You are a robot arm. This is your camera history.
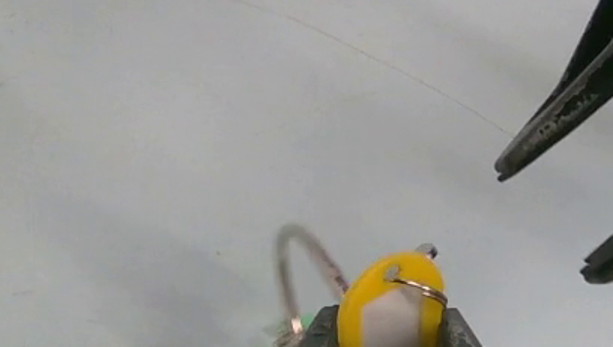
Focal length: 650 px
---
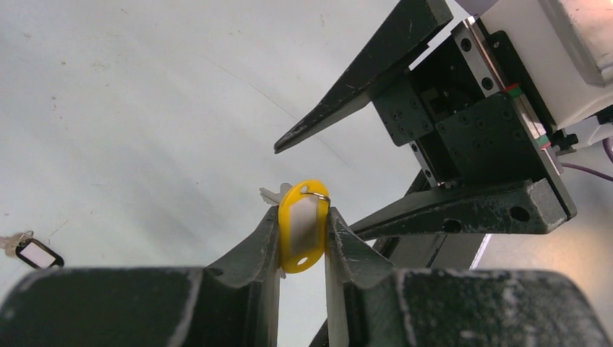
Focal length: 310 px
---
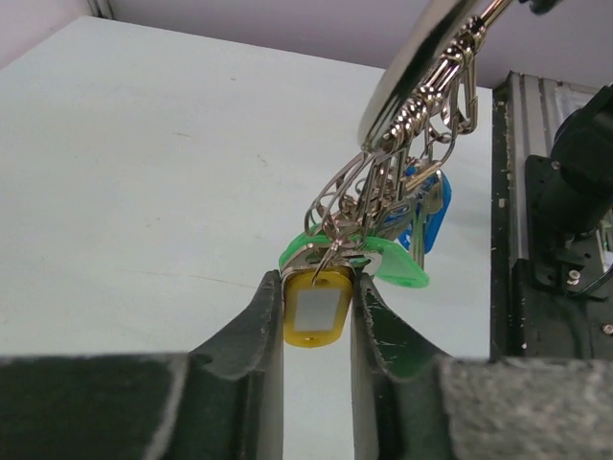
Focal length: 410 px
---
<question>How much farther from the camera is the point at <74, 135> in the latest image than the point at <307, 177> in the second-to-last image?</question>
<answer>3.6 inches.</answer>
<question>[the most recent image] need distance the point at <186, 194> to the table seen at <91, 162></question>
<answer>Around 5.1 inches.</answer>
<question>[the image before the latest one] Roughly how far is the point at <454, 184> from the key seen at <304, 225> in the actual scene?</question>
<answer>Around 4.7 inches.</answer>
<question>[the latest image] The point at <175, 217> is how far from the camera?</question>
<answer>Around 17.5 inches.</answer>
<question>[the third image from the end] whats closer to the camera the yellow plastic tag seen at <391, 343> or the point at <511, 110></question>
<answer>The yellow plastic tag seen at <391, 343>.</answer>
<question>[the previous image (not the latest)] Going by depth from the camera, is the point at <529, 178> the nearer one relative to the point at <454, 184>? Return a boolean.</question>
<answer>True</answer>
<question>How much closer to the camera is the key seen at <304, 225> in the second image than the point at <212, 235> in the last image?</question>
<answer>12.2 inches.</answer>
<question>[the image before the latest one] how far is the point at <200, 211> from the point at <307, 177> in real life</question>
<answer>Around 5.8 inches.</answer>
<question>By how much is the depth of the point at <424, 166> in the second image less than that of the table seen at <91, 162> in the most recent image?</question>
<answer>11.2 inches.</answer>
